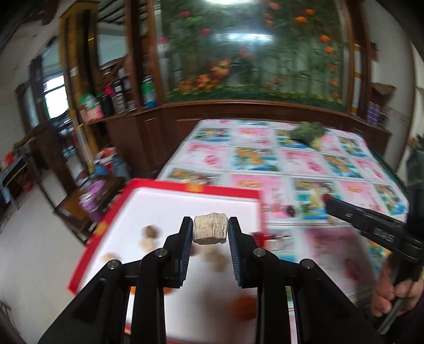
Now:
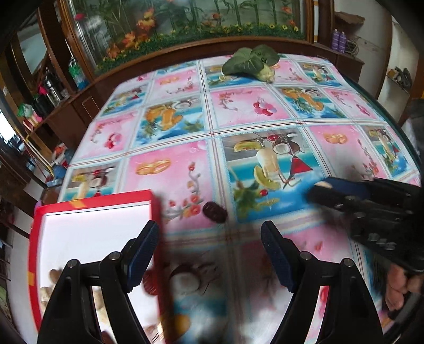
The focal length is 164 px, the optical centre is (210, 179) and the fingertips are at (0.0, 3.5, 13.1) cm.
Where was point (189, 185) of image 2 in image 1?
[274, 197]
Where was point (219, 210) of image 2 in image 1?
[294, 212]
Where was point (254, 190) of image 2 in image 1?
[308, 206]
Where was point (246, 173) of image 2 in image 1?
[304, 197]
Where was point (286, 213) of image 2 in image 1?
[324, 219]
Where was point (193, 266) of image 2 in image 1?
[279, 236]
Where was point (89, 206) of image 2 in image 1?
[206, 192]
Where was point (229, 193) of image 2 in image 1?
[297, 205]
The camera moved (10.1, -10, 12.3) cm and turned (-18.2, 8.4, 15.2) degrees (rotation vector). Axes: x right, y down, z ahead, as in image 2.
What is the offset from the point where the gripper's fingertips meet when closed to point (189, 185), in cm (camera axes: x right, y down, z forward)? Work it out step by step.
Same point in image 1: (274, 197)
Lens distortion: too large to triangulate
Depth by eye ≈ 19.6 cm
Right of the camera = (x - centre x) × depth / focal length = (189 - 210) × 19.6 / 164 = -2.5 cm
Down from the camera = (y - centre y) × depth / focal length = (185 - 179) × 19.6 / 164 = 0.7 cm
Offset = (right, down, depth) - fingertips = (-2.5, 0.7, 19.6) - (0.0, 3.5, 13.1) = (-2.5, -2.8, 6.5) cm
Between the fingers? no
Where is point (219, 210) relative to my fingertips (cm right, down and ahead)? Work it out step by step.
Same point in image 1: (294, 212)
Lens distortion: significant, but it mostly cancels in the depth
Corrected for the turn = (294, 212) rotated by (18.2, -8.4, -15.2) degrees = (265, 141)
Parallax in y = 141 - 210 = -69 px
Pixels from centre = 141 - 179 = -38 px
Depth = (focal length × move down - pixels from centre × move ahead) / parallax = (164 × (-10) - (-38) × 12.3) / (-69) = (-1640 - (-467.4)) / (-69) = -1172.6 / (-69) = 17.0 cm
Right of the camera = (x - centre x) × depth / focal length = (219 - 210) × 17.0 / 164 = 0.9 cm
Down from the camera = (y - centre y) × depth / focal length = (210 - 179) × 17.0 / 164 = 3.2 cm
Offset = (right, down, depth) - fingertips = (0.9, 3.2, 17.0) - (0.0, 3.5, 13.1) = (0.9, -0.3, 3.9) cm
Between the fingers? no
